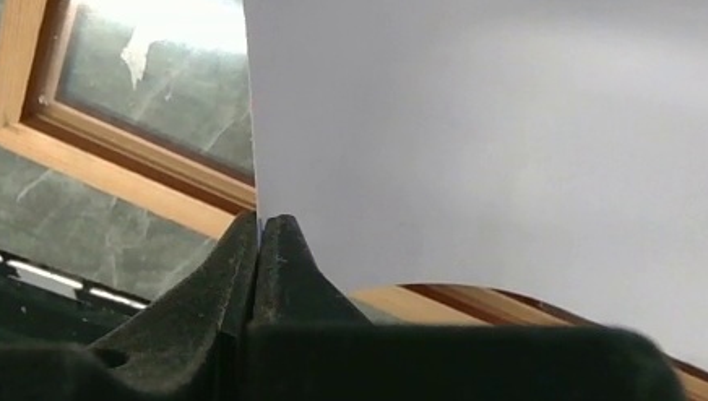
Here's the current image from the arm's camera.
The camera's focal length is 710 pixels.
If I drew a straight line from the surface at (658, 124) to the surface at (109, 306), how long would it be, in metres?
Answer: 0.237
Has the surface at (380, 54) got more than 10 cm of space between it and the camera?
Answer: yes
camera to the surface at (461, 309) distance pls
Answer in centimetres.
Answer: 29.1
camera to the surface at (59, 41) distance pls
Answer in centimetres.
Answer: 24.8
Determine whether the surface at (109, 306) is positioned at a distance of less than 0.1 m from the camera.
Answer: no
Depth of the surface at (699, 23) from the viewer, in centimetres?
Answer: 22.8
